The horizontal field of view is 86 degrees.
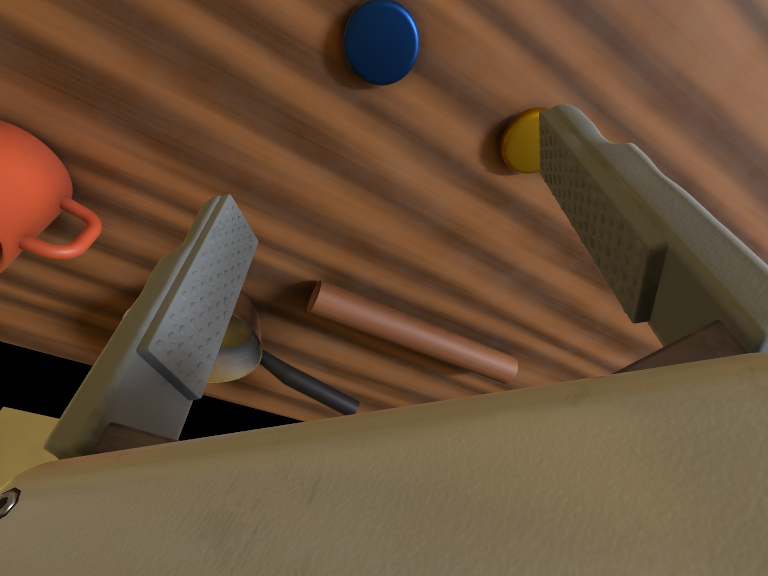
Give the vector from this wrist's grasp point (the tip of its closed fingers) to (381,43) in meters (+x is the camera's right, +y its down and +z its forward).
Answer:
(-0.001, -0.128, 0.133)

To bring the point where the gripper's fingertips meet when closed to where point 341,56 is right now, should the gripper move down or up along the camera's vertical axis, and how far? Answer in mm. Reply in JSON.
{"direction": "up", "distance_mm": 127}

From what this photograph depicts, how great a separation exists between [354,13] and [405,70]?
0.156 feet

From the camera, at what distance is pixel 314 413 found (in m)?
0.608

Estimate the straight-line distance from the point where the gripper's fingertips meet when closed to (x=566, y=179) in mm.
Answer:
59

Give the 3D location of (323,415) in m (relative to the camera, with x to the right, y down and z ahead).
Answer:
(-0.091, 0.191, 0.613)

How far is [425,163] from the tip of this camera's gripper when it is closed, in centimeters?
21.6

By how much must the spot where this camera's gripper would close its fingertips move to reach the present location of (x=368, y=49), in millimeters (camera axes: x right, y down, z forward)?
(-10, -126, 135)

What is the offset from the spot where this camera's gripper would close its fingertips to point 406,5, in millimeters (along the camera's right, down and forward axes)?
(15, -149, 127)

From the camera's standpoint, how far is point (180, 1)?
266 mm

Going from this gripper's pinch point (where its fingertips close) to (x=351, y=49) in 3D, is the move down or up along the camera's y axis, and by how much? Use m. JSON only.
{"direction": "up", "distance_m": 0.125}

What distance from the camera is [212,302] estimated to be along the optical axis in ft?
0.395

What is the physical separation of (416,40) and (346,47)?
0.047 m

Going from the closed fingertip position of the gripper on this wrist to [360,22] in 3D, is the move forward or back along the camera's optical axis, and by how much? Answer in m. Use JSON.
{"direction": "forward", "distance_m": 0.125}

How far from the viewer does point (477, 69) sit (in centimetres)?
29.5

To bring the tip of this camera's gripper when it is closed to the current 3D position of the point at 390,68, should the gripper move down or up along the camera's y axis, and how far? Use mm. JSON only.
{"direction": "up", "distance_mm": 117}

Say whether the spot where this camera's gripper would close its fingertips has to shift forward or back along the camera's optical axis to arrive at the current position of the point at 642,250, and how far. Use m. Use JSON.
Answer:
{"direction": "back", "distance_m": 0.065}

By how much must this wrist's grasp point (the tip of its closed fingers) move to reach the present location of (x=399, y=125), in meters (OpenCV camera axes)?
(0.013, -0.092, 0.180)

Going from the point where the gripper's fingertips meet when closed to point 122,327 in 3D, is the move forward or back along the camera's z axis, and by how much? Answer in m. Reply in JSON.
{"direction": "back", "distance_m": 0.042}

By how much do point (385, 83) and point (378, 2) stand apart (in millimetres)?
48
